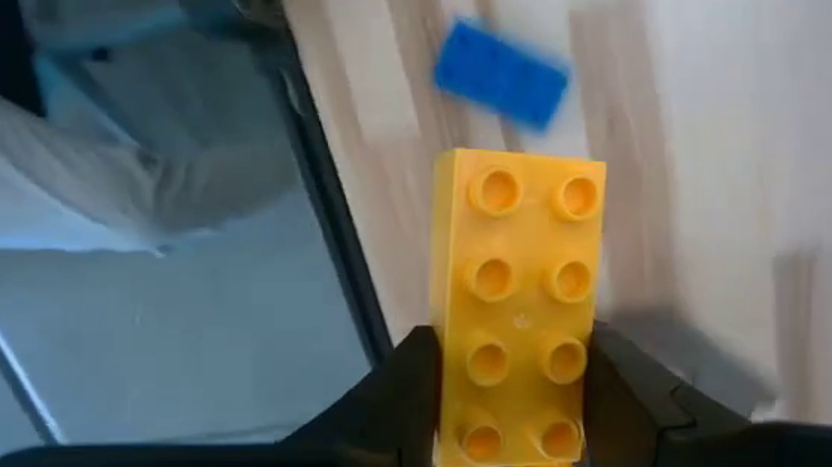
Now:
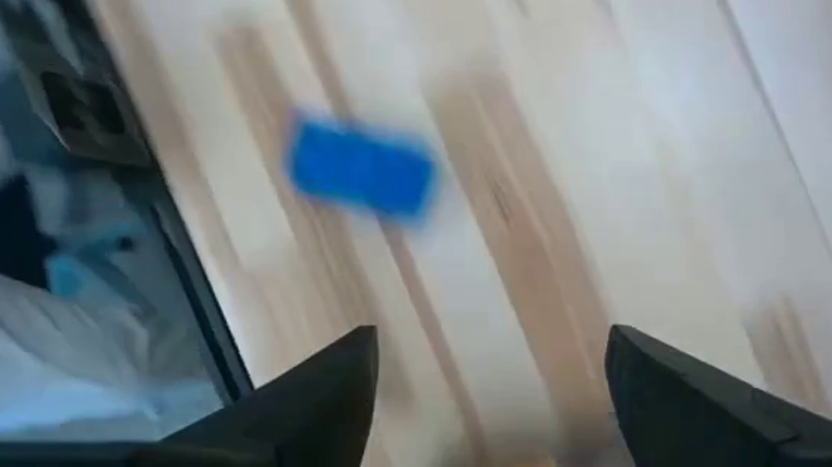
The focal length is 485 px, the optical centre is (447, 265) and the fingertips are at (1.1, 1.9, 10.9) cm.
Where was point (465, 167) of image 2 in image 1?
[589, 94]
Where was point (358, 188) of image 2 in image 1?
[492, 94]
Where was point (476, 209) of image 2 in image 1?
[589, 129]
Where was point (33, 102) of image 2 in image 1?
out of view
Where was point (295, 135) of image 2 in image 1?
[445, 33]
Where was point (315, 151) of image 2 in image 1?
[462, 53]
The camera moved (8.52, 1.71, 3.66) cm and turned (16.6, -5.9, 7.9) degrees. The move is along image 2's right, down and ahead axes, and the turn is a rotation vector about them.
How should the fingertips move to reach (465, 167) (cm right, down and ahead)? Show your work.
Same point in image 1: (589, 94)
Lens distortion: small
With the camera's turn undone = (589, 94) rotated by (-16.6, 5.9, -7.9) degrees = (619, 217)
Disparity in x = 619 - 465 = 154 px
Pixels from centre = 619 - 447 = 172 px
Depth = (focal length * move right - pixels from centre * move ahead) / disparity = (485 * 8.52 - 172 * 3.66) / 154 = (4132.2 - 629.52) / 154 = 3502.68 / 154 = 22.7 cm
Right of the camera = (x - centre x) * depth / focal length = (465 - 447) * 22.7 / 485 = 0.8 cm
Down from the camera = (y - centre y) * depth / focal length = (167 - 265) * 22.7 / 485 = -4.6 cm
From the fingertips = (right, down, depth) - fingertips = (0.8, -4.6, 22.7) - (1.1, 1.9, 10.9) = (-0.3, -6.5, 11.8) cm
Between the fingers? no
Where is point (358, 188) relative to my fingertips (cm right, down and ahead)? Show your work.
Same point in image 1: (492, 94)
Lens distortion: small
With the camera's turn undone = (492, 94) rotated by (-16.6, 5.9, -7.9) degrees = (526, 232)
Disparity in x = 526 - 358 = 168 px
Pixels from centre = 526 - 447 = 79 px
Depth = (focal length * move right - pixels from centre * move ahead) / disparity = (485 * 8.52 - 79 * 3.66) / 168 = (4132.2 - 289.14) / 168 = 3843.06 / 168 = 22.9 cm
Right of the camera = (x - centre x) * depth / focal length = (358 - 447) * 22.9 / 485 = -4.2 cm
Down from the camera = (y - centre y) * depth / focal length = (188 - 265) * 22.9 / 485 = -3.6 cm
From the fingertips = (right, down, depth) - fingertips = (-4.2, -3.6, 22.9) - (1.1, 1.9, 10.9) = (-5.3, -5.5, 12.0) cm
Between the fingers? no
